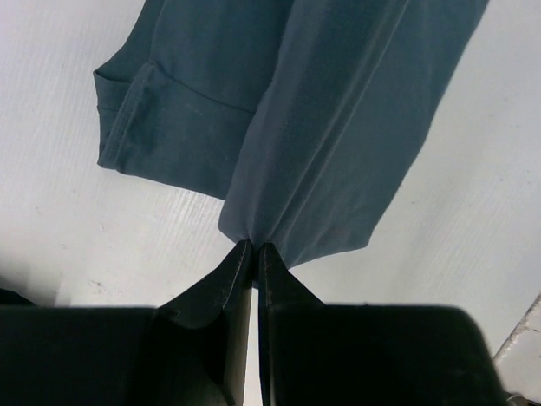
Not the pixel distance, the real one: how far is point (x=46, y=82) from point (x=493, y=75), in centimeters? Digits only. 37.0
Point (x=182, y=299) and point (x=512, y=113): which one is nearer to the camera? point (x=182, y=299)
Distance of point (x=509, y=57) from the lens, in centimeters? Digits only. 28.2
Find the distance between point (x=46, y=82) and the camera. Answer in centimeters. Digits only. 27.1
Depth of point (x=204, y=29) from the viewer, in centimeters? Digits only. 25.9
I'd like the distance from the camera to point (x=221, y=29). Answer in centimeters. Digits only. 26.0
